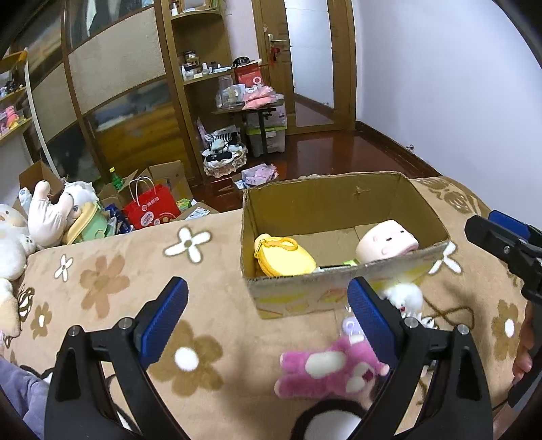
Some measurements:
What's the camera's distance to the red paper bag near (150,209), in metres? 0.82 metres.
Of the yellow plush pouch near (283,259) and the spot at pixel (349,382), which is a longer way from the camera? The yellow plush pouch near (283,259).
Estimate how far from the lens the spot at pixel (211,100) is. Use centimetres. 119 centimetres.
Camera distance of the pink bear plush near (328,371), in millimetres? 162 millimetres.
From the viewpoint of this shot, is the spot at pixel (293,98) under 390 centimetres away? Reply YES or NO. YES.
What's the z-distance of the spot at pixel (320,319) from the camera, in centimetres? 24 centimetres.
